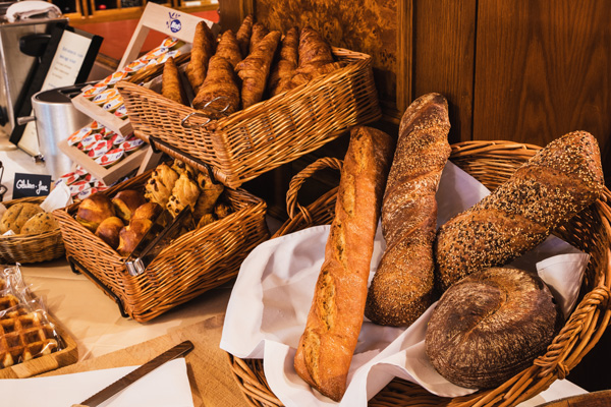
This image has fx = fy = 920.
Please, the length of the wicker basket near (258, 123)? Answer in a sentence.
The estimate for the length of the wicker basket near (258, 123) is 38 centimeters.
